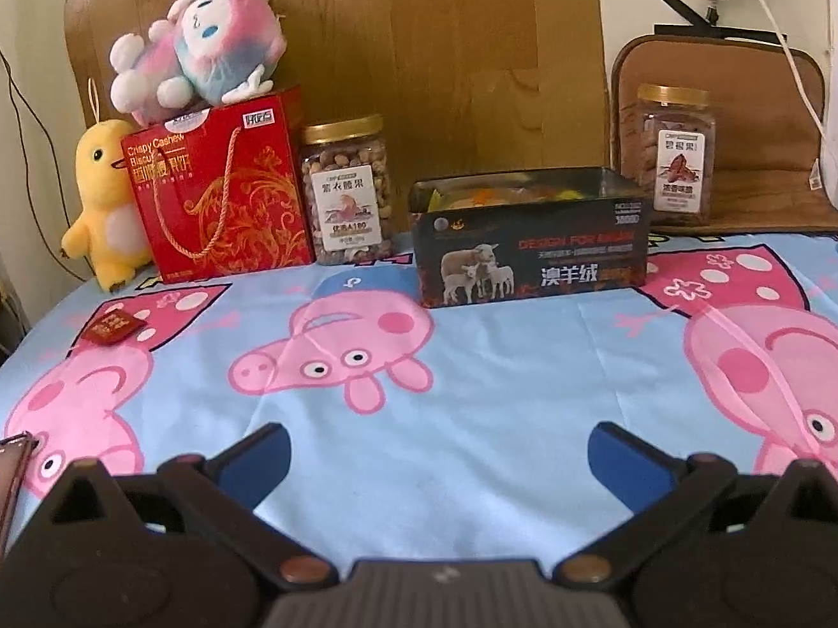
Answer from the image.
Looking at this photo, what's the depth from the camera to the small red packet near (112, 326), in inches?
about 16.5 in
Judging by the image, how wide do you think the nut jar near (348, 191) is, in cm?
about 9.2 cm
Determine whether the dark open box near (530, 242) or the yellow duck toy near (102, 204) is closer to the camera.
the dark open box
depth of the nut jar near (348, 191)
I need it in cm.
about 46.9 cm
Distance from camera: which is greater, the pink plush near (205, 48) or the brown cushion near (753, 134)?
the brown cushion
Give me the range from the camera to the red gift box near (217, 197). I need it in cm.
about 47.1 cm
